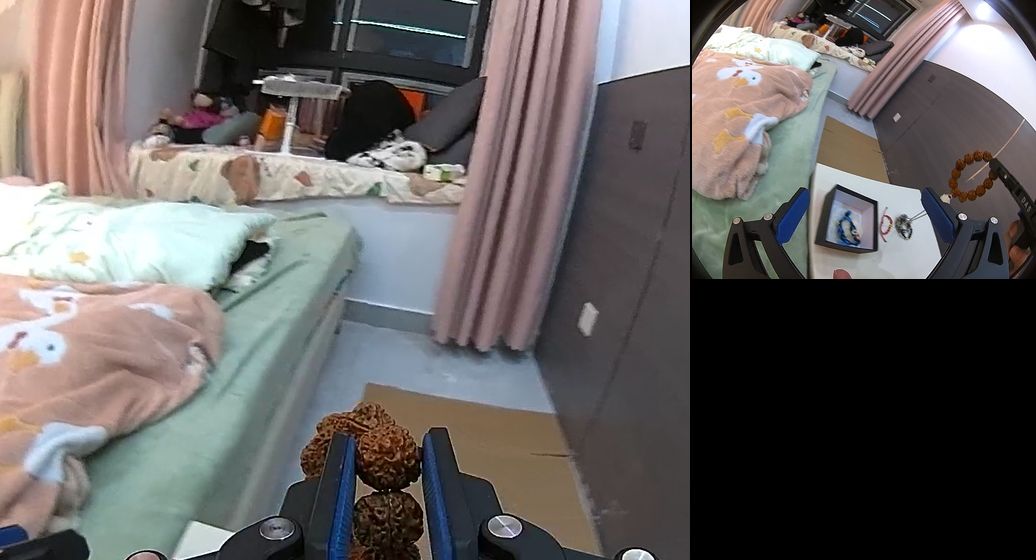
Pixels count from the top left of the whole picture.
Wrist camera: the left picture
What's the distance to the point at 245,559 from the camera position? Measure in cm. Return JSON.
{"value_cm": 7}
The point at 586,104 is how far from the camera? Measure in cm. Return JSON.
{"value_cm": 138}
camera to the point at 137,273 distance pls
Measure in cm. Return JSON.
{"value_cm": 84}
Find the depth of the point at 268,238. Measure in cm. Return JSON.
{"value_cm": 123}
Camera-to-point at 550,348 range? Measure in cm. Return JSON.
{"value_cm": 157}
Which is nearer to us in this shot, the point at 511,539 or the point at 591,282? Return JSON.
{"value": "point at 511,539"}
